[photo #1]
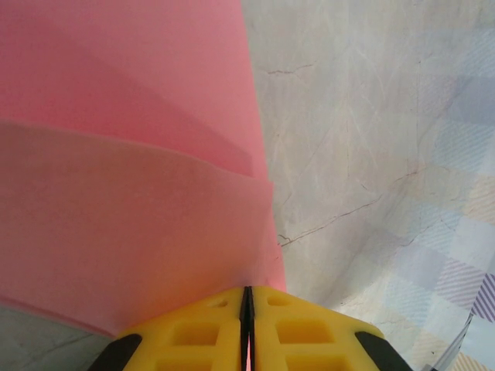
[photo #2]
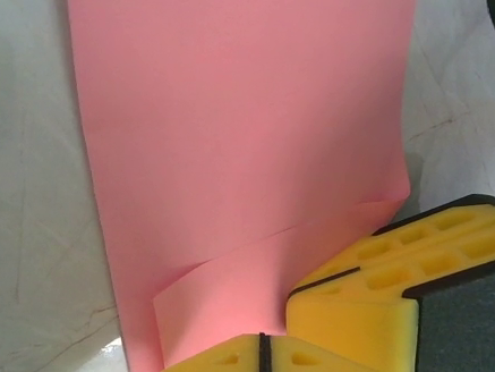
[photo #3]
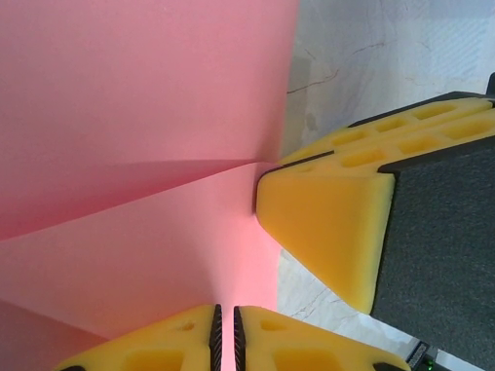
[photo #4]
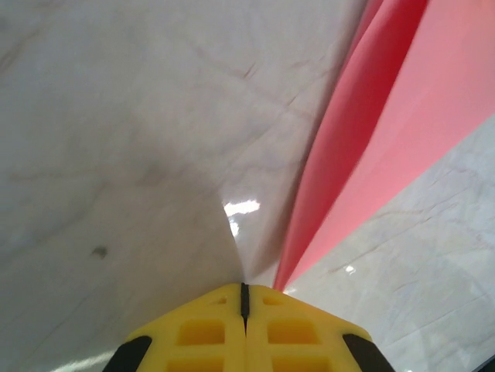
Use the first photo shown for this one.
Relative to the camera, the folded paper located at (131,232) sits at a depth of 63 mm.
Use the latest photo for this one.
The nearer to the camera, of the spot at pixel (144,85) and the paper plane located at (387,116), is the spot at pixel (144,85).
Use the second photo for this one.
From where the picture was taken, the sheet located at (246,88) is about 108 mm away.
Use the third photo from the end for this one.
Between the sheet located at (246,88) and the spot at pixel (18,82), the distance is 50 mm.
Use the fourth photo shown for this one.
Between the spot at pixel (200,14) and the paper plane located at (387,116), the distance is 70 mm.
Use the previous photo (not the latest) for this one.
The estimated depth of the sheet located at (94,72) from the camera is 64 mm.
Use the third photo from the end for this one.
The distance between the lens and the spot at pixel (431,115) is 153 mm.
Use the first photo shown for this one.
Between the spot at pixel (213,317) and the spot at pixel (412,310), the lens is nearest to the spot at pixel (213,317).
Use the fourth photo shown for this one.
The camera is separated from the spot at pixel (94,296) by 72 mm.
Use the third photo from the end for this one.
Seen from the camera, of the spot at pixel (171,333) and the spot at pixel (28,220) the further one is the spot at pixel (171,333).
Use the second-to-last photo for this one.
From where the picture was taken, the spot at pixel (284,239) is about 103 mm away.
